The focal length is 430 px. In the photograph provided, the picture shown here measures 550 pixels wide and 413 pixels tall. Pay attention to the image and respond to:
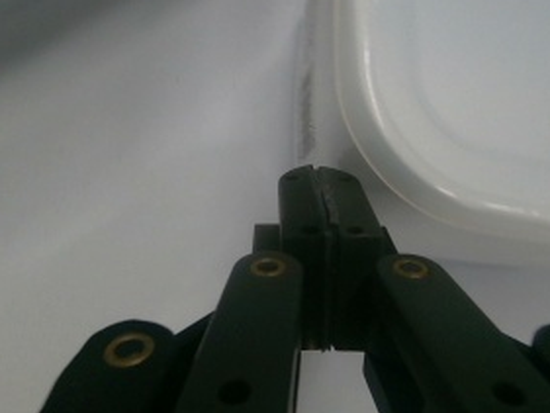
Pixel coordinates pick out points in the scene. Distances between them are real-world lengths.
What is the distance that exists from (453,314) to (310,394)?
7.4cm

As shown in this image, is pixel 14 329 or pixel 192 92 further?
pixel 192 92

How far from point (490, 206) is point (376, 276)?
0.083 metres

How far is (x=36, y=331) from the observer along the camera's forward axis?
0.370ft

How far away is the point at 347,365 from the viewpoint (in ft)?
0.425

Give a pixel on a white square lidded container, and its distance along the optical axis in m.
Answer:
(539,96), 0.168 m

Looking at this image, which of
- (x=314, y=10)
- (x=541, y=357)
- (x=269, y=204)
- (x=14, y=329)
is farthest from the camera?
(x=314, y=10)

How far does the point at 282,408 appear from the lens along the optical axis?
0.050m

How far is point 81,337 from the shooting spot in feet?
0.377

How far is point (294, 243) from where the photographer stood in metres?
0.084

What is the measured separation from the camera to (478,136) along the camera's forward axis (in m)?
0.155

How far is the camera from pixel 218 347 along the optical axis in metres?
0.059

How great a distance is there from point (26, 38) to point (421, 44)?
13.8 cm

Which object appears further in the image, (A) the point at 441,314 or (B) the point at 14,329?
(B) the point at 14,329

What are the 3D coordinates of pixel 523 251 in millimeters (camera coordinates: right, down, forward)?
(88, 16, 146)

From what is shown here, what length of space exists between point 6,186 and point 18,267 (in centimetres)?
2.4

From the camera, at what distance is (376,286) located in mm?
76

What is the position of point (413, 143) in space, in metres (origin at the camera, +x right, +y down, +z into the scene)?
(0.047, -0.021, 0.142)
